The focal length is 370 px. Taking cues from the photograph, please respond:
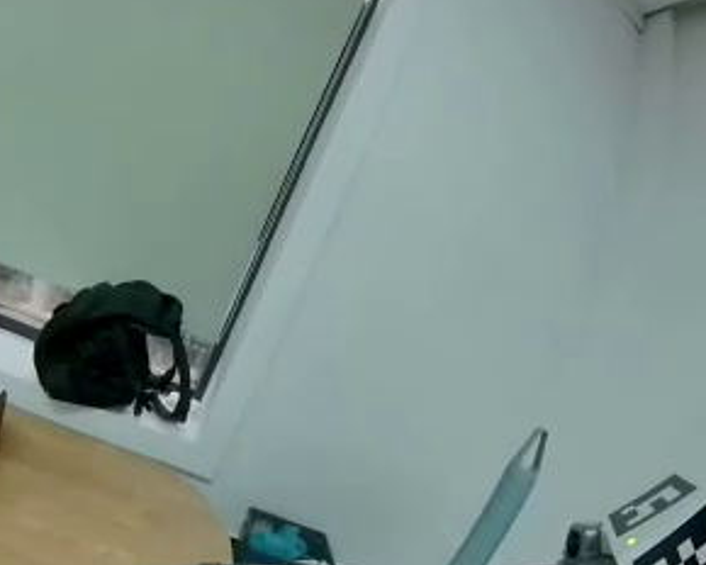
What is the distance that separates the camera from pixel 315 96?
3.844 feet

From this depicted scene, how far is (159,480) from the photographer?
1.733 ft

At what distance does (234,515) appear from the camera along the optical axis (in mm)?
909

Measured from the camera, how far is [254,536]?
75.4 cm

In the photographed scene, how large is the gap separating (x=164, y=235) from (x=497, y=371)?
3.612 feet

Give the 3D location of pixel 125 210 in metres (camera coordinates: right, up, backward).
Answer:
(-0.638, 0.247, -0.966)

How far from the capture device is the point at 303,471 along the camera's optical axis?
977 mm

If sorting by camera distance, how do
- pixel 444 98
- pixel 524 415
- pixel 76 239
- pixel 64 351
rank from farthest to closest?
1. pixel 524 415
2. pixel 444 98
3. pixel 76 239
4. pixel 64 351

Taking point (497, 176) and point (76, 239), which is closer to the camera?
point (76, 239)

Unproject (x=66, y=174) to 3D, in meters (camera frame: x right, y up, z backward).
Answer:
(-0.793, 0.379, -0.891)

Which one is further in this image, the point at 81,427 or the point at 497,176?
the point at 497,176

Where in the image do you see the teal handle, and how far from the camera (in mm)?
(495,517), 193 mm

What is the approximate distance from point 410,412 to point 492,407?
0.31m

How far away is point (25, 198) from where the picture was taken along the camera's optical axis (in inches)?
33.09

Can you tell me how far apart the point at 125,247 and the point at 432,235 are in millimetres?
870

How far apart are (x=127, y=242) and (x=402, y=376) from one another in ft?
2.94

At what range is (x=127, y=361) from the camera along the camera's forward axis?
0.78m

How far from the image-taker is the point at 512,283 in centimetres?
118.3
